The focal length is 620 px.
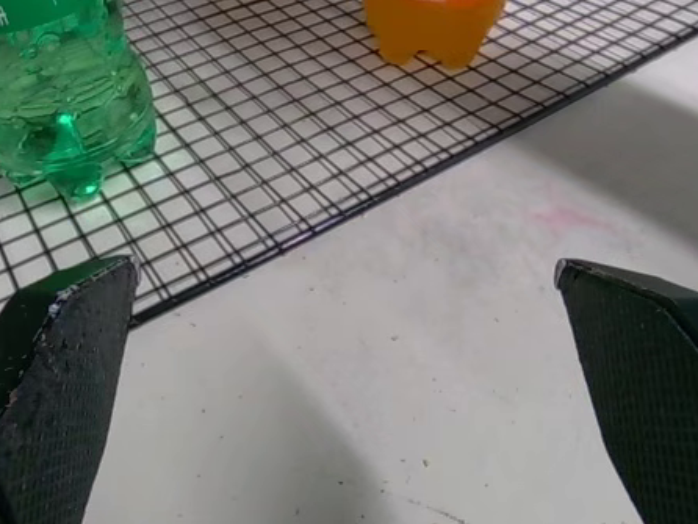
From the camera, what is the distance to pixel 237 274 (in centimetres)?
18.9

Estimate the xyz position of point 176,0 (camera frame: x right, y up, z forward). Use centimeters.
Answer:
(-9.0, 13.6, 30.8)

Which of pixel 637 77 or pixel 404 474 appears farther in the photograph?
pixel 637 77

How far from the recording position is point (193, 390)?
162 mm

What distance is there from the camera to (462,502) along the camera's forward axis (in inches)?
5.69

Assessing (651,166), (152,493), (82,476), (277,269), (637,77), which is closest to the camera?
(82,476)

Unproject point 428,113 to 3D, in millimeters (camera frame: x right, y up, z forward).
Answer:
(31, 59, 246)

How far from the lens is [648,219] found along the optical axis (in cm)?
20.7

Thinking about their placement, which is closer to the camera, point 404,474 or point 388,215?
point 404,474

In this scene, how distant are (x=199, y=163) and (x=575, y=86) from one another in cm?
15.7

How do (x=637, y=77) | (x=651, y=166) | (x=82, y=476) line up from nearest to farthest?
(x=82, y=476) → (x=651, y=166) → (x=637, y=77)

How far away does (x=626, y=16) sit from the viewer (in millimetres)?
298

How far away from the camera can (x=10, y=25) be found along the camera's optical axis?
15.8 centimetres

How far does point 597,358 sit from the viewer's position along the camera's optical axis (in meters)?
0.10

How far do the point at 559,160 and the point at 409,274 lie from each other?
0.260ft

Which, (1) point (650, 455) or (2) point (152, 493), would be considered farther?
(2) point (152, 493)

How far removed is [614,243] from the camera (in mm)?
200

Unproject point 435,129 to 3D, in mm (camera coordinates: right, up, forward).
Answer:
(33, 51, 238)

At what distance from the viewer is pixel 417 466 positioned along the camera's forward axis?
15.0 centimetres

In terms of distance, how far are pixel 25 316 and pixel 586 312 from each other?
7.9 centimetres

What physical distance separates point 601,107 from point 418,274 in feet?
0.39

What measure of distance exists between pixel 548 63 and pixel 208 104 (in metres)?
0.15

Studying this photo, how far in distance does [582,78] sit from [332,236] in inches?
5.48
